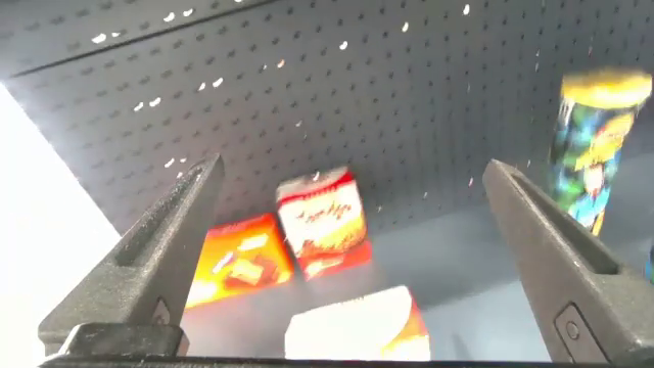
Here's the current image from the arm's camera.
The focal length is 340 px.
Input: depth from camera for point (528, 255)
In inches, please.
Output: about 3.6 in
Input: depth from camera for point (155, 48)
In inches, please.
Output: about 14.1 in
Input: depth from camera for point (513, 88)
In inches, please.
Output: about 18.0 in
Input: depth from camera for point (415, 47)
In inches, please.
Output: about 16.1 in
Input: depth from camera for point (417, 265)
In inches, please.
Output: about 18.5 in
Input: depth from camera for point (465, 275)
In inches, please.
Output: about 17.2 in
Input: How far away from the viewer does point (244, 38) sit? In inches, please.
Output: about 14.4 in
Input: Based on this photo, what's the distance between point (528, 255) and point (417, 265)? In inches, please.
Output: about 15.6 in
